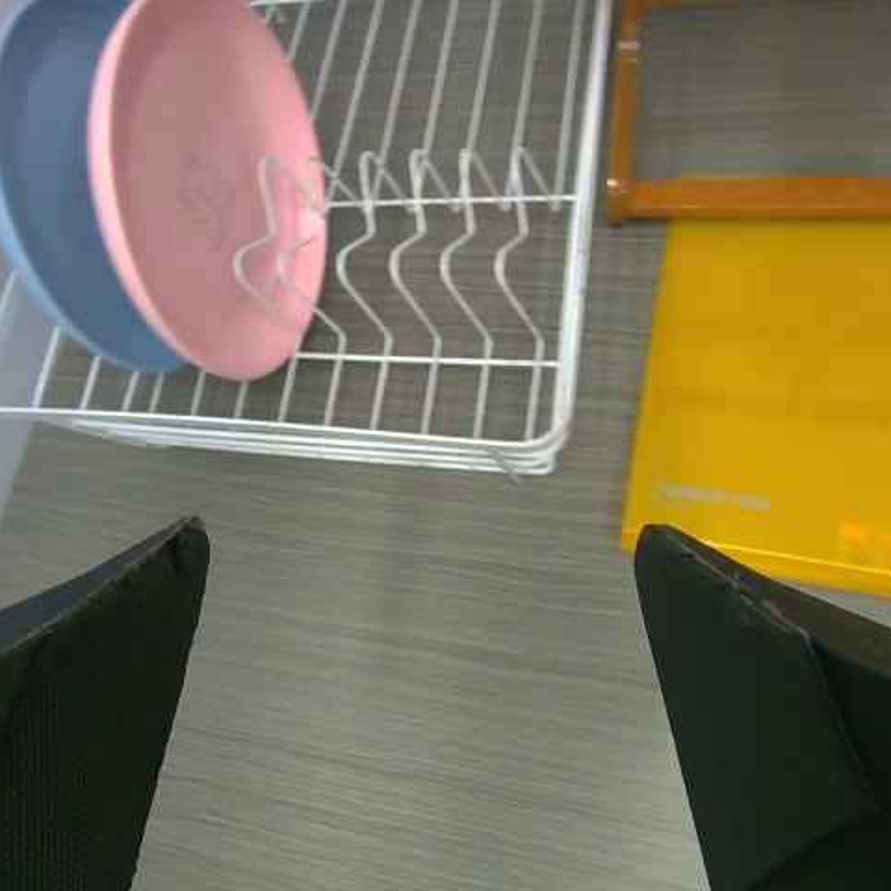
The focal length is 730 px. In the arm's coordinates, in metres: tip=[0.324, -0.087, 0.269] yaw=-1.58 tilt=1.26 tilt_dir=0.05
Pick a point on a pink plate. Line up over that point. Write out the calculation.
Pink plate: pixel (197, 106)
Spot straight below the gripper: (534, 657)
Gap right in the image ≈ -0.143 m
Gap up in the image ≈ 0.260 m
Image right, in the arm's axes = (cos(yaw), sin(yaw)) = (cos(-1.58), sin(-1.58)) = (-0.009, -1.000)
Image up, in the arm's axes = (-sin(yaw), cos(yaw)) = (1.000, -0.009)
Move = gap right × image right + gap up × image up = -0.143 × (-0.009, -1.000) + 0.260 × (1.000, -0.009) = (0.261, 0.141) m
Target = tip + move = (0.324, -0.087) + (0.261, 0.141) = (0.585, 0.054) m
Distance to move = √(0.261² + 0.141²) = 0.297 m
Already lined up (within 0.02 m)? 0.297 ≥ 0.02, so no
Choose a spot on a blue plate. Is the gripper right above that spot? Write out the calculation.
Blue plate: pixel (41, 64)
Spot straight below the gripper: (534, 657)
Gap right in the image ≈ -0.198 m
Gap up in the image ≈ 0.254 m
Image right, in the arm's axes = (cos(yaw), sin(yaw)) = (cos(-1.58), sin(-1.58)) = (-0.009, -1.000)
Image up, in the arm's axes = (-sin(yaw), cos(yaw)) = (1.000, -0.009)
Move = gap right × image right + gap up × image up = -0.198 × (-0.009, -1.000) + 0.254 × (1.000, -0.009) = (0.256, 0.196) m
Target = tip + move = (0.324, -0.087) + (0.256, 0.196) = (0.580, 0.109) m
Distance to move = √(0.256² + 0.196²) = 0.322 m
Lined up (within 0.02 m)? 0.322 ≥ 0.02, so no
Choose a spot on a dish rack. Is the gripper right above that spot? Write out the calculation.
Dish rack: pixel (457, 106)
Spot straight below the gripper: (534, 657)
Gap right in the image ≈ -0.031 m
Gap up in the image ≈ 0.367 m
Image right, in the arm's axes = (cos(yaw), sin(yaw)) = (cos(-1.58), sin(-1.58)) = (-0.009, -1.000)
Image up, in the arm's axes = (-sin(yaw), cos(yaw)) = (1.000, -0.009)
Move = gap right × image right + gap up × image up = -0.031 × (-0.009, -1.000) + 0.367 × (1.000, -0.009) = (0.367, 0.028) m
Target = tip + move = (0.324, -0.087) + (0.367, 0.028) = (0.691, -0.059) m
Distance to move = √(0.367² + 0.028²) = 0.368 m
Lined up (within 0.02 m)? 0.368 ≥ 0.02, so no
